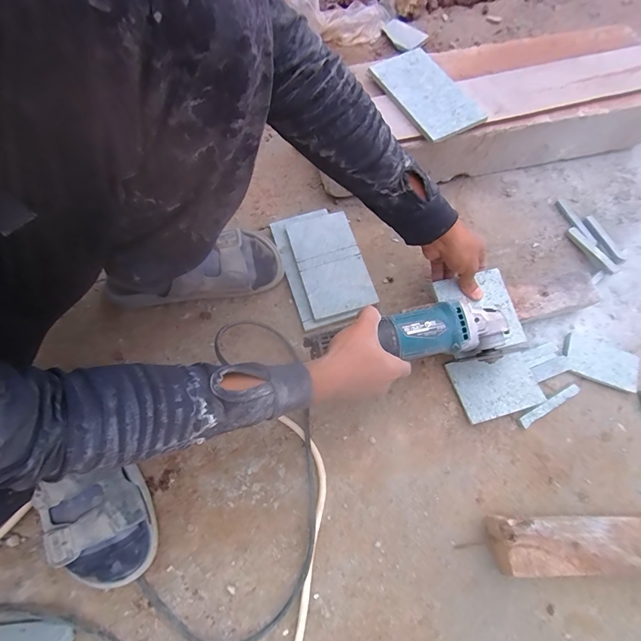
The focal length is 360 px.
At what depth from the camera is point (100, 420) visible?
252mm

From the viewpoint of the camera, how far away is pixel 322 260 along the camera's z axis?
0.558 metres

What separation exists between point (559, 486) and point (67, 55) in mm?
624

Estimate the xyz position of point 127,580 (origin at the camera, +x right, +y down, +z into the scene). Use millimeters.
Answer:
(-215, 289, 395)

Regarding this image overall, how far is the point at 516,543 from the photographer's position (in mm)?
394

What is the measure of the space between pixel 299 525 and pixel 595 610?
35.6 cm

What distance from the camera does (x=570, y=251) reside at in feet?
1.946

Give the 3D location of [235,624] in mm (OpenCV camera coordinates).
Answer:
(-97, 345, 404)

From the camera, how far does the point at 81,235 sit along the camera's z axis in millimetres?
290

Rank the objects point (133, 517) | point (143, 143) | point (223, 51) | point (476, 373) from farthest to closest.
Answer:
point (476, 373), point (133, 517), point (143, 143), point (223, 51)

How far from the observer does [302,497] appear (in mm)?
448

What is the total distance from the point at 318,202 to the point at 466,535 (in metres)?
0.544

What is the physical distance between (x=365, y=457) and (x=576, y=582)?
28.0 centimetres

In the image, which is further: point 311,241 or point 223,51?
point 311,241

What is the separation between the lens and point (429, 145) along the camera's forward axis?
55.4cm

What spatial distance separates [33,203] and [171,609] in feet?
1.453

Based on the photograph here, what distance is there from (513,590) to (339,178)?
52.3cm

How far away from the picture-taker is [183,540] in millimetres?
433

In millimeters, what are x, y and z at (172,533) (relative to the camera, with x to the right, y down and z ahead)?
(-181, 260, 435)

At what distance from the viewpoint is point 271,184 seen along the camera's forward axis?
0.640 meters

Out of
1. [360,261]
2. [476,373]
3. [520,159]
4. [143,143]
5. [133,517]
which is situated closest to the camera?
[143,143]

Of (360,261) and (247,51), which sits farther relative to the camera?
(360,261)

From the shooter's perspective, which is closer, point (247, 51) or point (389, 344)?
point (247, 51)
